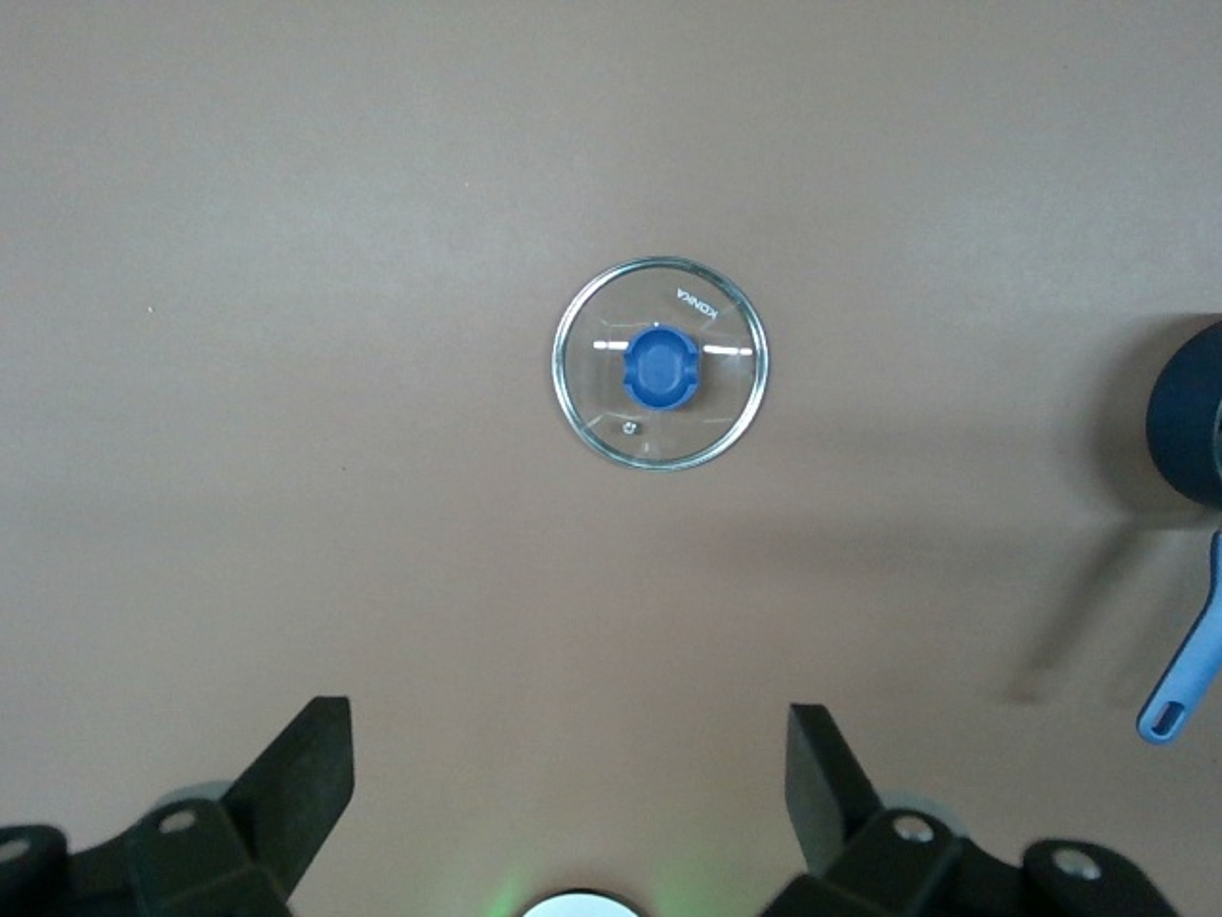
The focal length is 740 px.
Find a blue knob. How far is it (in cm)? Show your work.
Location: (659, 358)
Opposite edges: (661, 325), (661, 409)
Size in pixels = 409 − 325 = 84 px
True size ≈ 6.1 cm
Distance from the camera = focal length × true size ÷ size in pixels = 740 × 6.1 ÷ 84 = 53.7 cm
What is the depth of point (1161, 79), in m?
0.548
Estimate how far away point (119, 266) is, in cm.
60.5
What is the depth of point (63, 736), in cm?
68.5
